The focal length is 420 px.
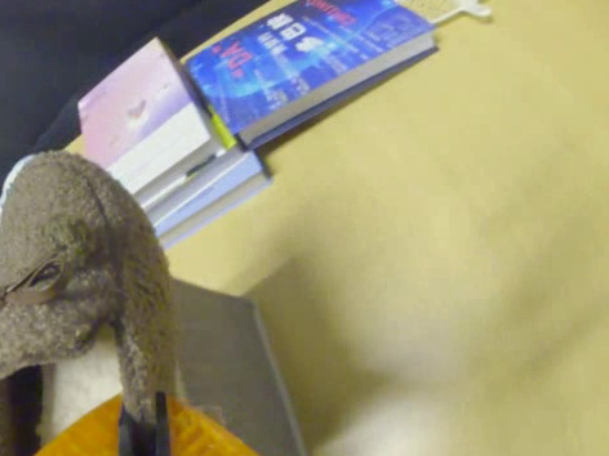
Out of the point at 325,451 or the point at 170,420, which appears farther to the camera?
the point at 325,451

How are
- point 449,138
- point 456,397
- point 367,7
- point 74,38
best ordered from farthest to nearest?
1. point 74,38
2. point 367,7
3. point 449,138
4. point 456,397

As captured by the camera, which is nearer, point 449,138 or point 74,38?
point 449,138

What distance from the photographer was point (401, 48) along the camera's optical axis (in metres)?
0.405

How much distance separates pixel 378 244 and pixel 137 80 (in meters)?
0.369

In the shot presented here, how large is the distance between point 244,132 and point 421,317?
0.259m

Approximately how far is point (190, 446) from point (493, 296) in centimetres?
29.2

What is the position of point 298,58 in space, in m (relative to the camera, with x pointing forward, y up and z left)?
(0.429, 0.208, -0.007)

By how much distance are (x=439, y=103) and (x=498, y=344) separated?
10.23 inches

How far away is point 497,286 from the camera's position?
325mm

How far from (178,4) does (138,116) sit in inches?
14.50

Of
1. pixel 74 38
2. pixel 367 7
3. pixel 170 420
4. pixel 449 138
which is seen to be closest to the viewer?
pixel 170 420

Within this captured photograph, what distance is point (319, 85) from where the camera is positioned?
0.403 metres

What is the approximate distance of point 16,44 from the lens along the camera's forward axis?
1.816 feet

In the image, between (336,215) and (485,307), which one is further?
(336,215)

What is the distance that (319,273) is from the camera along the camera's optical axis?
389 mm

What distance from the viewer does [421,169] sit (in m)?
0.388

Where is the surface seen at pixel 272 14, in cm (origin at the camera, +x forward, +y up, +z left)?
(48.4, 31.2, 1.6)

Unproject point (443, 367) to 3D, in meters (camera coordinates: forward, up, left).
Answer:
(0.316, -0.122, -0.121)

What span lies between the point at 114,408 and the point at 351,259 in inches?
11.40

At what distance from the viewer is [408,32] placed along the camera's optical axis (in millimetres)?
404

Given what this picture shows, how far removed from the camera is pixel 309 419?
335 millimetres

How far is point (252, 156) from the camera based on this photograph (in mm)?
428
